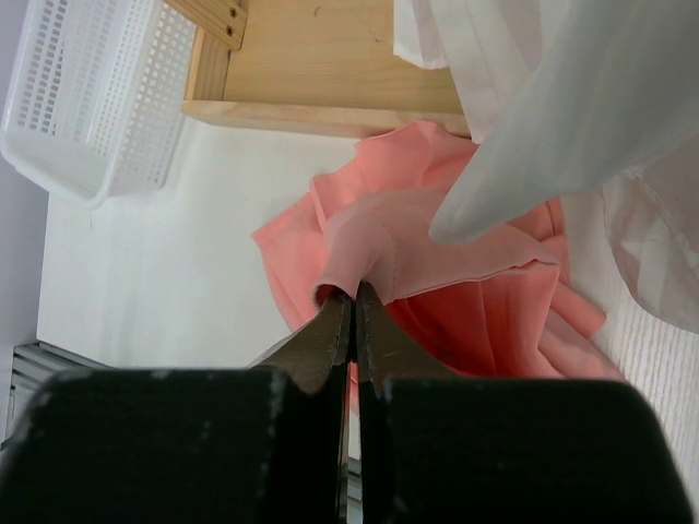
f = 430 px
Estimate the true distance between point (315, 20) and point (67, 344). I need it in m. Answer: 0.607 metres.
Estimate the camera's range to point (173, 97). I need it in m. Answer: 0.513 metres.
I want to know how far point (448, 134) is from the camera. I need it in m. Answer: 0.383 metres.
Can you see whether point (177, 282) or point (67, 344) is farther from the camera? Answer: Point (67, 344).
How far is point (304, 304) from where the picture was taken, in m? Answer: 0.464 metres.
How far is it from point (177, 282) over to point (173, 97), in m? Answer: 0.234 metres.
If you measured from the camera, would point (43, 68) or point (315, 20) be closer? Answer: Point (315, 20).
